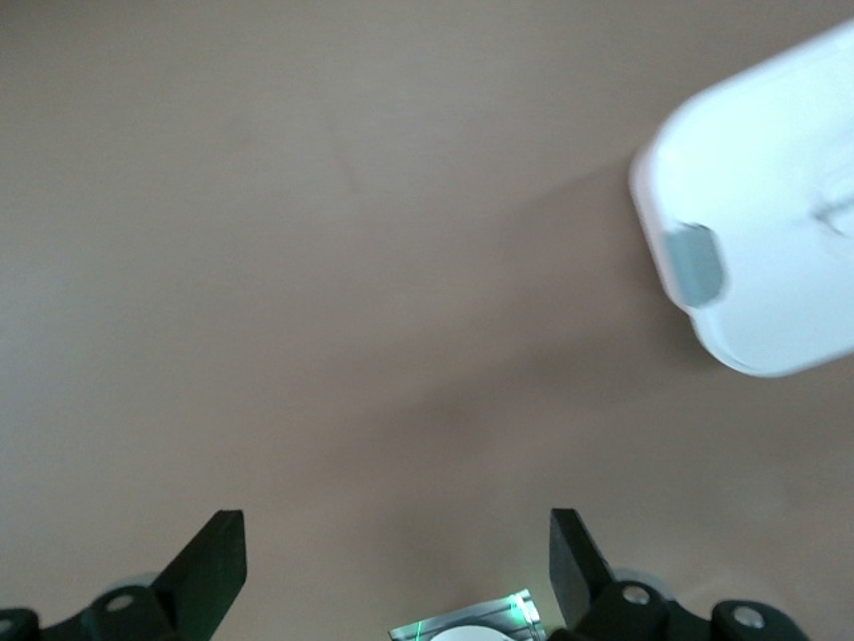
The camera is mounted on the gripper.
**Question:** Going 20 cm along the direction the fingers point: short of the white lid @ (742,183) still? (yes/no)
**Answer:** yes

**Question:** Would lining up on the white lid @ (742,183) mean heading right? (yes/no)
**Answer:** yes

